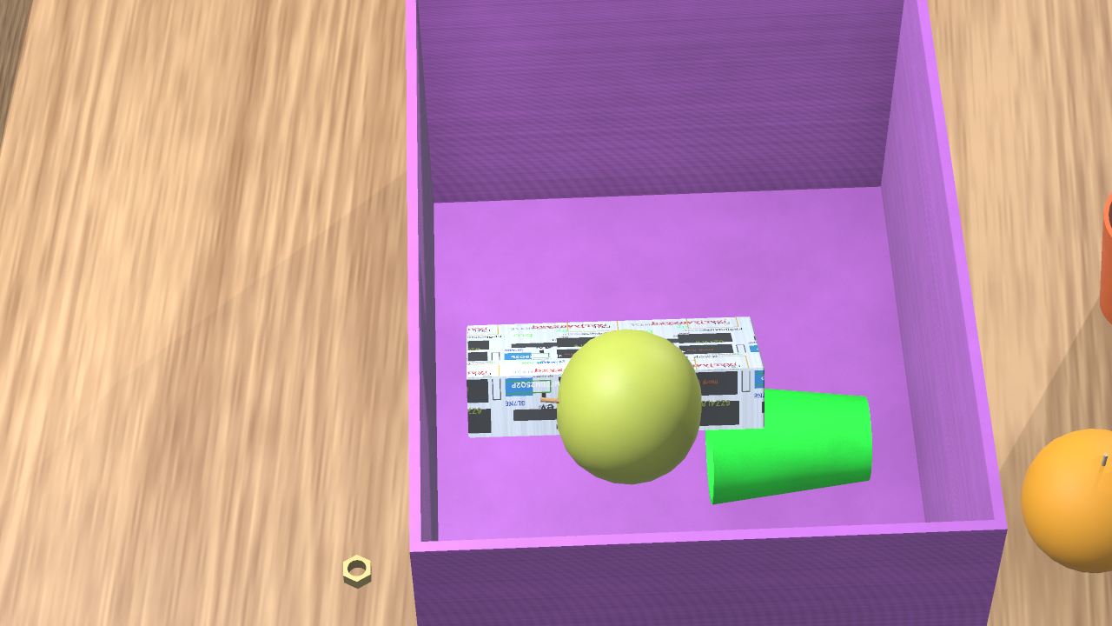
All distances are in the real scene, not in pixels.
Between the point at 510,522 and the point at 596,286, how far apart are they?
0.595ft

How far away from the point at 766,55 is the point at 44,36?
515mm

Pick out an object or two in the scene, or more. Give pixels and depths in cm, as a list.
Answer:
- cup (792,447): 164.4 cm

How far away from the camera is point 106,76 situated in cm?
190.1

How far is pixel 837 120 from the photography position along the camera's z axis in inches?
69.95

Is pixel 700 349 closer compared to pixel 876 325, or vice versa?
pixel 700 349

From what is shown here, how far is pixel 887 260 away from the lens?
179.7 cm

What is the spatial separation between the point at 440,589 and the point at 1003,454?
424mm

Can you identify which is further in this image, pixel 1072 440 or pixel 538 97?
pixel 538 97

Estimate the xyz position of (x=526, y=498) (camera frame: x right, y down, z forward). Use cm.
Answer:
(-1.7, 11.1, 169.5)

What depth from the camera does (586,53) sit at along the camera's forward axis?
5.634 ft

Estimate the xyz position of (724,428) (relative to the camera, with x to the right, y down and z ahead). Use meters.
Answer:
(0.095, 0.065, 1.602)

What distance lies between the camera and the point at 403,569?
5.483 feet

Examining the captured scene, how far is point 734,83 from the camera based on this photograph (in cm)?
174.4

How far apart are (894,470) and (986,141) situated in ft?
0.883

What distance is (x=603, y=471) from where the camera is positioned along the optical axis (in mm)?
1531

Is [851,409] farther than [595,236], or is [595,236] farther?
[595,236]

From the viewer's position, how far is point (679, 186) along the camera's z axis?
1824mm
